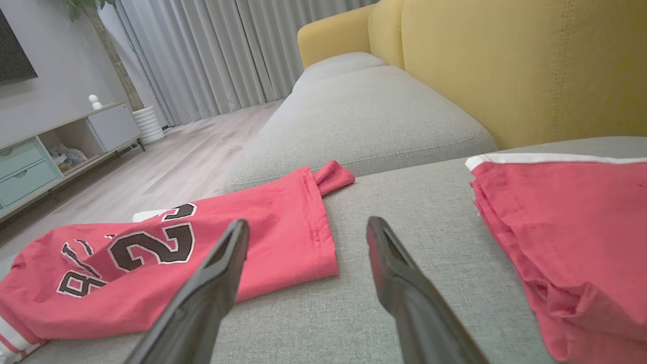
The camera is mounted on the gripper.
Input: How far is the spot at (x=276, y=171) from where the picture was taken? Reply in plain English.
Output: The distance from the camera to the spot at (x=276, y=171) is 581 mm.
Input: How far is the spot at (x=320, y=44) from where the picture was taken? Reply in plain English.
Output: The distance from the camera to the spot at (x=320, y=44) is 2586 mm.
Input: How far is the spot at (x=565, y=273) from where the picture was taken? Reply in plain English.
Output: The distance from the camera to the spot at (x=565, y=273) is 152 mm.
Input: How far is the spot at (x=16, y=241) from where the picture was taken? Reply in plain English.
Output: The distance from the camera to the spot at (x=16, y=241) is 1474 mm.
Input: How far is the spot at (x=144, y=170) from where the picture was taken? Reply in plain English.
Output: The distance from the camera to the spot at (x=144, y=170) is 2134 mm.
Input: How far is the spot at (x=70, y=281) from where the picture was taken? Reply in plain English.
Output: The distance from the camera to the spot at (x=70, y=281) is 260 mm.
